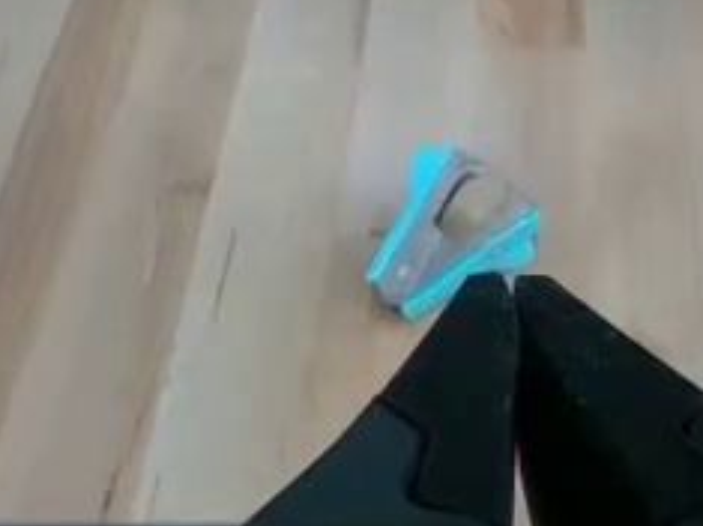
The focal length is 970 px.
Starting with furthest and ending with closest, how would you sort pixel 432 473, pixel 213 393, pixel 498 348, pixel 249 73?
pixel 249 73 > pixel 213 393 > pixel 498 348 > pixel 432 473

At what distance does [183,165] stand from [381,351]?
103 mm

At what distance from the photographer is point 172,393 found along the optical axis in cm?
30.2

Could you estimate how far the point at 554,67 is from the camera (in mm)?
365

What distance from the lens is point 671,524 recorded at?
61 millimetres

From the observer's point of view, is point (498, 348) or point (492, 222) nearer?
point (498, 348)

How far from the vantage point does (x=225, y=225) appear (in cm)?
33.5

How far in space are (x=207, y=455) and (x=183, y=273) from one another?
0.064m

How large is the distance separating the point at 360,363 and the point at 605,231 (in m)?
0.093

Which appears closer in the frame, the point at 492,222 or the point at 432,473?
the point at 432,473

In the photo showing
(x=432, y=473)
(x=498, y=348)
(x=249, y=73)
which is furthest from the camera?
(x=249, y=73)

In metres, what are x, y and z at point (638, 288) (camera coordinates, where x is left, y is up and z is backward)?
(-0.092, -0.008, -0.309)

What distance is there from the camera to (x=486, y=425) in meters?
0.072

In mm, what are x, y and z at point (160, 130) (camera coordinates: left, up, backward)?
(69, 49, -360)

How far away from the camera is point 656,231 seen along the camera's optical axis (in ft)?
1.049

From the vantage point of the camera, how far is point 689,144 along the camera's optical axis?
33.9 centimetres

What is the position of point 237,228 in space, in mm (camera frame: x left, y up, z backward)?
(37, 12, -333)

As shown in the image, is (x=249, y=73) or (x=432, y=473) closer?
(x=432, y=473)

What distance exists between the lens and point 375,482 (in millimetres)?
65

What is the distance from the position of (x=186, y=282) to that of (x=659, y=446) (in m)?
0.266

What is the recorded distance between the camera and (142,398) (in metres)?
0.301

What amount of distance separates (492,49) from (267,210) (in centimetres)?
11.2

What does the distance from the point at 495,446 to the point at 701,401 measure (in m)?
0.018
